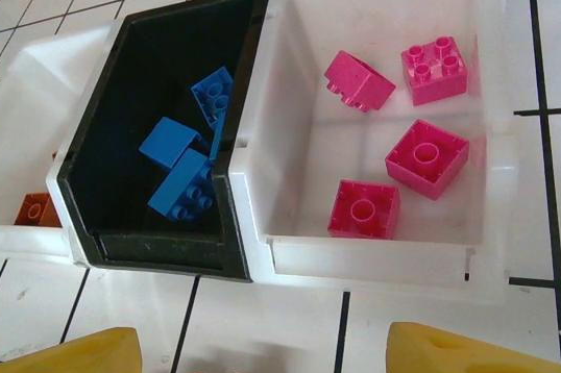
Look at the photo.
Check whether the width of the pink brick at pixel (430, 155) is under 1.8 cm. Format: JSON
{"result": false}
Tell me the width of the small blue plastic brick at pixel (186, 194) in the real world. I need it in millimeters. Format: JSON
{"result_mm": 36}
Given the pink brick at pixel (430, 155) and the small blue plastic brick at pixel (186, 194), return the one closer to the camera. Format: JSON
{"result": "pink brick"}
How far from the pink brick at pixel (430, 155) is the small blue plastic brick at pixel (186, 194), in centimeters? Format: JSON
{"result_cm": 15.0}
